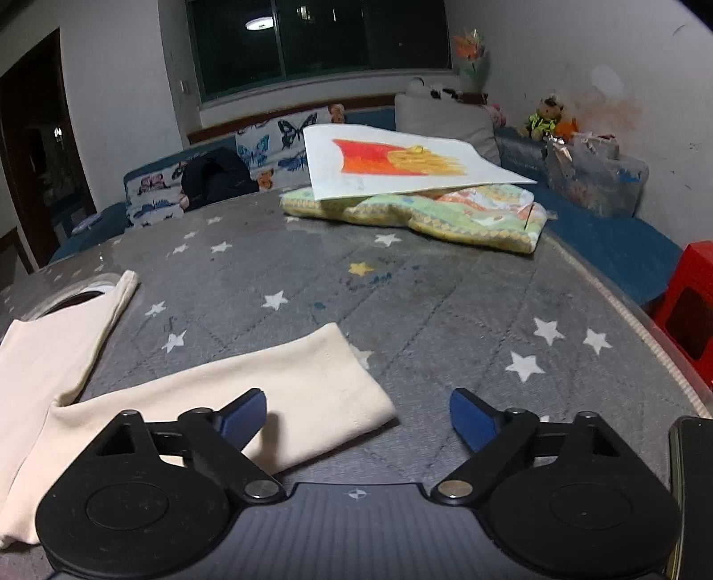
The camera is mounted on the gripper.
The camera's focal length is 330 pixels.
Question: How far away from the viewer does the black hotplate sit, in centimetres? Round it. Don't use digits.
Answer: no black hotplate in view

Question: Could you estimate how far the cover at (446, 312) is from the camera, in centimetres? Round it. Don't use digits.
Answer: twenty-two centimetres

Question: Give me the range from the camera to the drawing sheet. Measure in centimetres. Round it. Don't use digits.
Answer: forty-two centimetres

